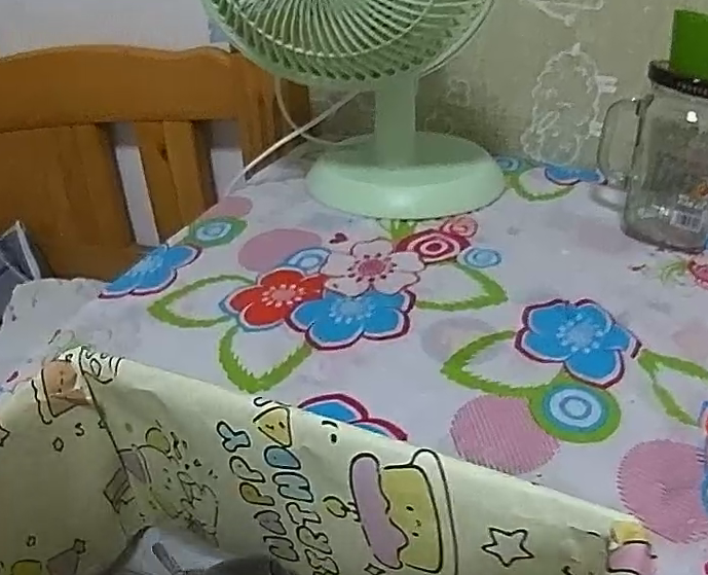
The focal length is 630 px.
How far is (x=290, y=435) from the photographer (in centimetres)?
17.4

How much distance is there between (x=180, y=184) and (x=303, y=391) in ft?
1.708

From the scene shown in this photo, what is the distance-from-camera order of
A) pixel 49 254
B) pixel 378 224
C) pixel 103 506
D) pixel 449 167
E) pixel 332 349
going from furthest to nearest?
pixel 49 254 → pixel 449 167 → pixel 378 224 → pixel 332 349 → pixel 103 506

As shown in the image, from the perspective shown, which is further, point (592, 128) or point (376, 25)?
point (592, 128)

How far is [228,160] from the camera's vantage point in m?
0.759

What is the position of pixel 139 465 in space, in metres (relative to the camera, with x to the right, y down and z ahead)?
(-0.081, 0.063, 0.219)

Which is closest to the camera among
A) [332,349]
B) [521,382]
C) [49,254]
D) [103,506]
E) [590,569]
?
[590,569]

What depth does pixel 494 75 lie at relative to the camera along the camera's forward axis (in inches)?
23.43

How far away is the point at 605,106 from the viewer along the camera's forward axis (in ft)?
1.846

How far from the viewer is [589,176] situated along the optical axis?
58.0 cm

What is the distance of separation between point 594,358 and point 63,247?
841 mm

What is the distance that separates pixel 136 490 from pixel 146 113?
60.9cm

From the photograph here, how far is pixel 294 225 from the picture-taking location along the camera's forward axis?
50.3 cm

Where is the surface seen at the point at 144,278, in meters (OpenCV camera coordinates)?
(-0.153, -0.011, 0.449)

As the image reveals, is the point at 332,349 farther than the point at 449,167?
No

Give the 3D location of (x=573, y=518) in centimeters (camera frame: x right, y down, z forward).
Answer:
(5.4, 5.5, 14.2)

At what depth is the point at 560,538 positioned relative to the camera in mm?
145

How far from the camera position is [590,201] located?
1.750 ft

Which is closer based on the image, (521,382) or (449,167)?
(521,382)

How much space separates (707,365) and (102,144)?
0.761 m

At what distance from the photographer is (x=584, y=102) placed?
1.868 ft

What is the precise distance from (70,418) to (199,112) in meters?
0.566

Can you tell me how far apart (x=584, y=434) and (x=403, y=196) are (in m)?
0.263
